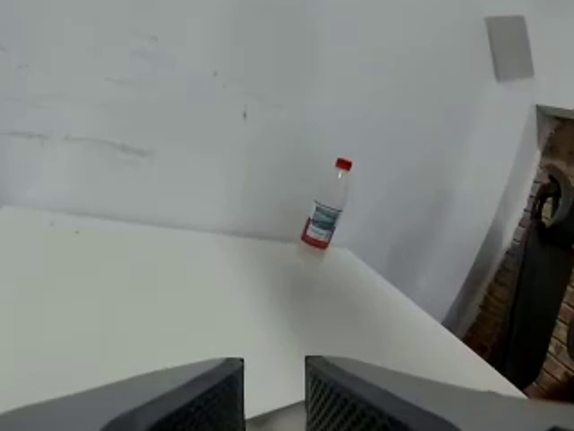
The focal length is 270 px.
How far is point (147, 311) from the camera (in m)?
0.304
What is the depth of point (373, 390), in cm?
7.2
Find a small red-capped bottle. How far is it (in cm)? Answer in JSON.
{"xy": [330, 202], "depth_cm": 55.2}
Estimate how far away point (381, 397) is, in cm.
6.7
